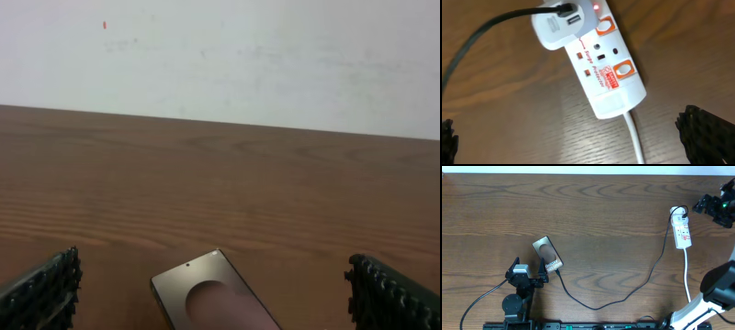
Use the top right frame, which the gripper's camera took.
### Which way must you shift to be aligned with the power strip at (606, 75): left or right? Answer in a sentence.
Relative to my fingers, the power strip at (606, 75) is on my right.

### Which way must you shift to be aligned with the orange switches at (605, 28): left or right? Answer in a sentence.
Relative to my fingers, the orange switches at (605, 28) is on my right.

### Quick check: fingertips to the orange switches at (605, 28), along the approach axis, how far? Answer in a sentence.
Along the tool axis, the orange switches at (605, 28) sits beyond the tool tip by 17.4 cm.

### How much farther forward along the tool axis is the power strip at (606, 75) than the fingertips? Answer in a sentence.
The gripper's remaining advance to be level with the power strip at (606, 75) is 15.6 cm.

